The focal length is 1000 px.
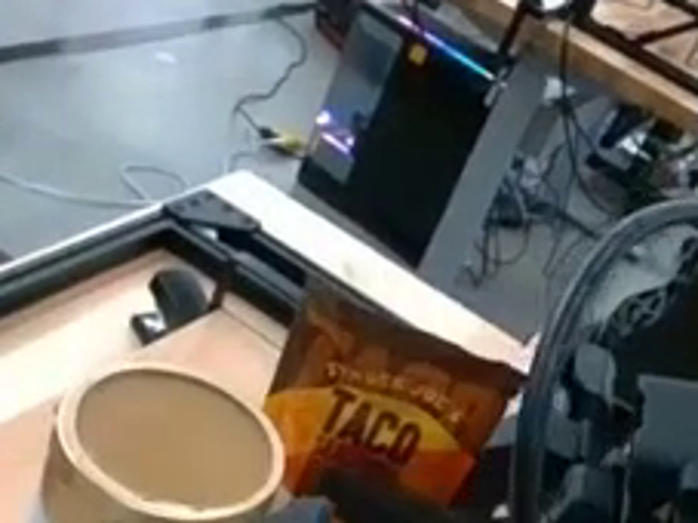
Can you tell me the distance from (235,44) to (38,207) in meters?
1.511

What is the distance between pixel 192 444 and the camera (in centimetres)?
26.5

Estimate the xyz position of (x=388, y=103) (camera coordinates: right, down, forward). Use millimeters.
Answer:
(115, -414, 2705)

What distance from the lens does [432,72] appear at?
2600 millimetres

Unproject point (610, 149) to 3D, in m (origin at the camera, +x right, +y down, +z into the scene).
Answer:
(0.830, -0.352, 3.122)

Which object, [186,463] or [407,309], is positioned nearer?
[186,463]

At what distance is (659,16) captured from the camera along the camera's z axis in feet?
7.361

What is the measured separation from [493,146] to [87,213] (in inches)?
37.68

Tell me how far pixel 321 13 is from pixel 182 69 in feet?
3.094

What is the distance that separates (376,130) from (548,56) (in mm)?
669

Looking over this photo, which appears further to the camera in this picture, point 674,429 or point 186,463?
point 674,429

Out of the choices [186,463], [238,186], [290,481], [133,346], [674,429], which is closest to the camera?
[186,463]

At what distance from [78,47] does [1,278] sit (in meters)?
2.622

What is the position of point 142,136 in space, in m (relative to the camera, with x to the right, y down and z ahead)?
(-0.547, -0.329, 2.836)

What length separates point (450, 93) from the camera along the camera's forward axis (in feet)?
8.414

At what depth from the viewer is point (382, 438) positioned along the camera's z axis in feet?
1.128

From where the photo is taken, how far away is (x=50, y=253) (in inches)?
29.17

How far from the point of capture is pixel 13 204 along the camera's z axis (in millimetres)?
2316

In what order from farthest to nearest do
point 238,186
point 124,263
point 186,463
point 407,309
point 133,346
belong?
point 238,186
point 407,309
point 124,263
point 133,346
point 186,463

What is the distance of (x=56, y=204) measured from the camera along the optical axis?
2.381 m

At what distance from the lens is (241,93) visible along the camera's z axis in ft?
10.988

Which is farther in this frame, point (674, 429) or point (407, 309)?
point (407, 309)
